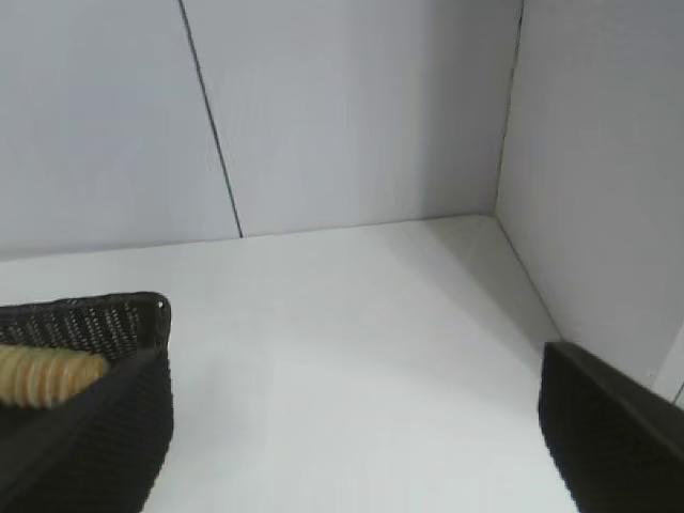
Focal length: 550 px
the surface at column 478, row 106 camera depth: 68 centimetres.
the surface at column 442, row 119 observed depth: 69 centimetres.
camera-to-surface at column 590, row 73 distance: 48 centimetres.
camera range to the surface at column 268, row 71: 63 centimetres.
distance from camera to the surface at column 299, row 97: 65 centimetres.
